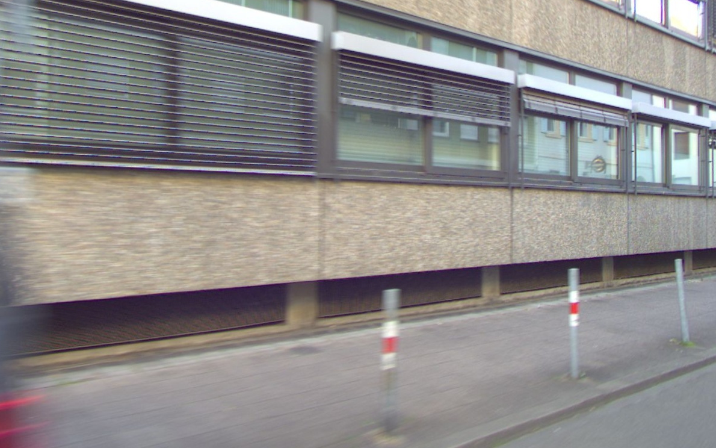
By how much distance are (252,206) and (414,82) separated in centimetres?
264

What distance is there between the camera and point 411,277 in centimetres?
796

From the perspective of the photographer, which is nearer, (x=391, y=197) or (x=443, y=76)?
(x=391, y=197)

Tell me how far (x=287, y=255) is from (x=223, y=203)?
35.9 inches

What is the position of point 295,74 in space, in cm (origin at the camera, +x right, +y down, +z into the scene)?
(-70, -159, 653)

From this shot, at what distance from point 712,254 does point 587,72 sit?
21.5 feet

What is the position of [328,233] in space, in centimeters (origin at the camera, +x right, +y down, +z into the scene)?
(-34, 10, 661)

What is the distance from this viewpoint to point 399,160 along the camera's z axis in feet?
24.1

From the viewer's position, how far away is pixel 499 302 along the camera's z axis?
9055 millimetres

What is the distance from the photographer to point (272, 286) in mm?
6595

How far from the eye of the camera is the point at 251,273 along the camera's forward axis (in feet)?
19.7

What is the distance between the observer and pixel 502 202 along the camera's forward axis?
858 cm

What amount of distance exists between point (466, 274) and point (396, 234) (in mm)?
1829

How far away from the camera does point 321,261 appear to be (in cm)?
658

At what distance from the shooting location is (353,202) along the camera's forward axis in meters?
6.82

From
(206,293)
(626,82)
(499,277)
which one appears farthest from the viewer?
(626,82)

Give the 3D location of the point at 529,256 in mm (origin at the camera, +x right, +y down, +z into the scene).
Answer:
(2520, 454, 8999)

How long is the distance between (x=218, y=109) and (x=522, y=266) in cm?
575

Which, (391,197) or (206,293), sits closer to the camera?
(206,293)

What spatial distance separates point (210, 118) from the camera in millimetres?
5852

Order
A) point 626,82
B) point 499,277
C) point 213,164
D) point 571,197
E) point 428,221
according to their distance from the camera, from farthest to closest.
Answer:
point 626,82 > point 571,197 > point 499,277 > point 428,221 > point 213,164

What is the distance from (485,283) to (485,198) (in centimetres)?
134

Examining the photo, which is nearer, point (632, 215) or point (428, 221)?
point (428, 221)
